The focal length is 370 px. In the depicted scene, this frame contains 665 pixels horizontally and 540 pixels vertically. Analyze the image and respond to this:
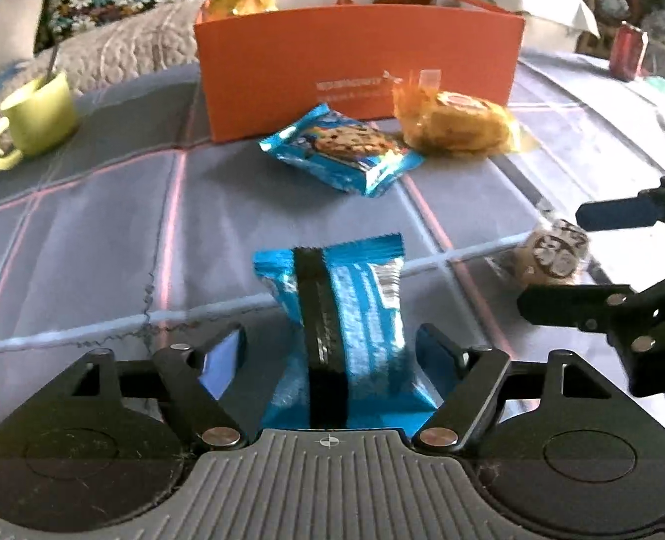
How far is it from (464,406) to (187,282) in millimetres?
162

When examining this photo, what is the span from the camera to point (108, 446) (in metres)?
0.053

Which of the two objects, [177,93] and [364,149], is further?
[177,93]

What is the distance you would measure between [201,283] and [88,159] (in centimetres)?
21.4

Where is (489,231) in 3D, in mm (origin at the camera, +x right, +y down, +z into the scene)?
(97, -23, 213)

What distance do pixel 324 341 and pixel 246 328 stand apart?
59mm

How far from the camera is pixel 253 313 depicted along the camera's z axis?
180 mm

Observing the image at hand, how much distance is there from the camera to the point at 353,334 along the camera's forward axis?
13.4cm

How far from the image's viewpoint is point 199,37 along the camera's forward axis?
0.207 metres

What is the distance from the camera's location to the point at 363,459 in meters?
0.058

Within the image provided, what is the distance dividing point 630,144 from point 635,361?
14.15 inches

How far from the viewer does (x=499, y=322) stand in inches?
6.78

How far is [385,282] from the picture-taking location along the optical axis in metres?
0.148

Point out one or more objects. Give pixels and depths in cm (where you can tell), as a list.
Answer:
- blue snack packet (351, 319): 13.7 cm
- blue cookie packet (341, 151): 22.9 cm
- green mug (37, 116): 26.9 cm
- orange box (361, 67): 25.5 cm
- red can (629, 52)
- yellow-wrapped cake (460, 123): 24.2 cm

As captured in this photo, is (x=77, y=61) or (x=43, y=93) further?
(x=77, y=61)

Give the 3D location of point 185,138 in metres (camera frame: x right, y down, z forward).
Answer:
(-0.129, -0.113, 0.291)

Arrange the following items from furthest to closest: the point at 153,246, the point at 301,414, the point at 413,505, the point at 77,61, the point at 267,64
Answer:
the point at 77,61
the point at 267,64
the point at 153,246
the point at 301,414
the point at 413,505

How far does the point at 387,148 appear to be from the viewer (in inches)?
9.31
